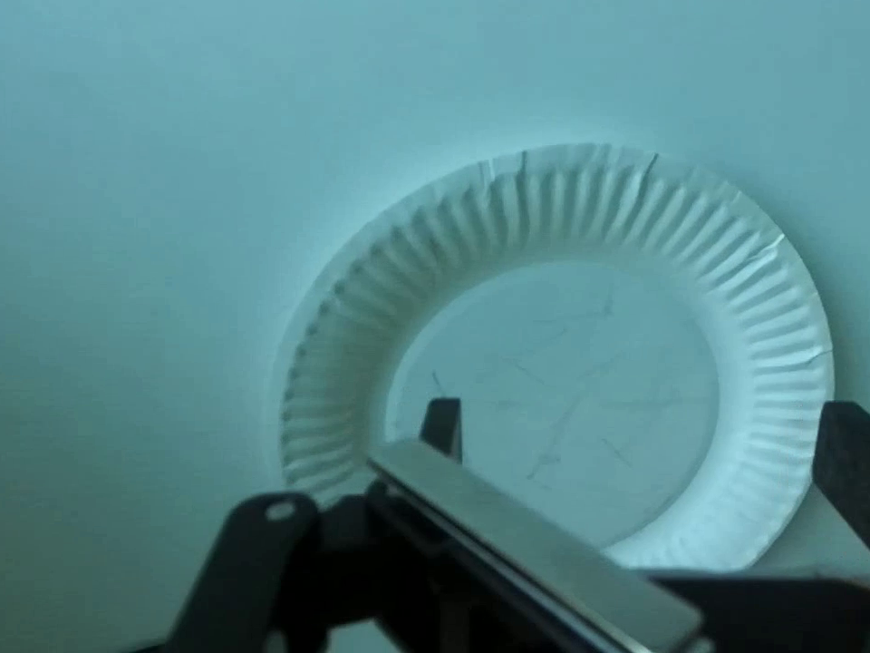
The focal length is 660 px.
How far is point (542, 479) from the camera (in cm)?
28.8
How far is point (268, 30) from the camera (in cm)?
21.2
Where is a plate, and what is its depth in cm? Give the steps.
Location: (575, 288)
Edges: (309, 292), (830, 397)
Span in the image = √((830 − 309)² + (397 − 292)²) = 531 px
Real span ≈ 20.7 cm
Distance = focal length × real span ÷ span in the image = 660 × 20.7 ÷ 531 = 25.7 cm
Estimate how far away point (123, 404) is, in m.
0.253
